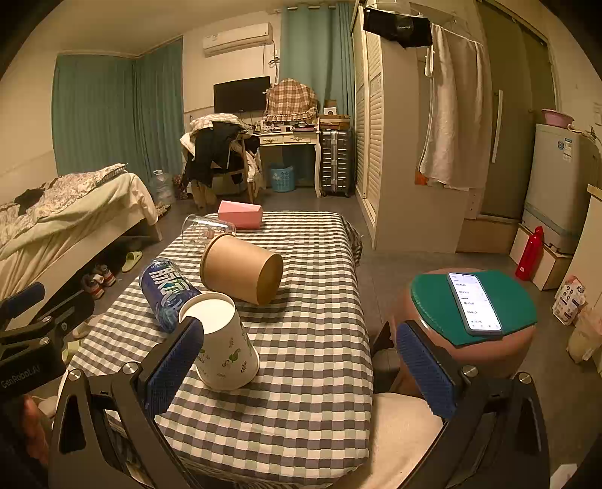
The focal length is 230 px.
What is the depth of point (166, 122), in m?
2.573
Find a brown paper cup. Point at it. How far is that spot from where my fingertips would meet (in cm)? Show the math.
Where the fingertips would meet: pixel (303, 316), depth ≈ 12.9 cm
Brown paper cup: pixel (240, 266), depth ≈ 27.4 cm
Forward = object depth − fingertip depth = 27.4 − 12.9 = 14.5 cm
Right of the fingertips ≈ -7.4 cm
Down from the fingertips ≈ -2.0 cm
Total distance = √(forward² + right² + down²) = √(14.5² + (-7.4)² + (-2.0)²) = 16.4 cm
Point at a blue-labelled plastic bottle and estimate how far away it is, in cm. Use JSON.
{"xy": [164, 290], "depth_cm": 23.2}
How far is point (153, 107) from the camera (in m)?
2.447
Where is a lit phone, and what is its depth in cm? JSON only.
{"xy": [475, 302], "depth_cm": 32.0}
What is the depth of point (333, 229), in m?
0.506
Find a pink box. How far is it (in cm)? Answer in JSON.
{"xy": [240, 214], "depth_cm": 50.4}
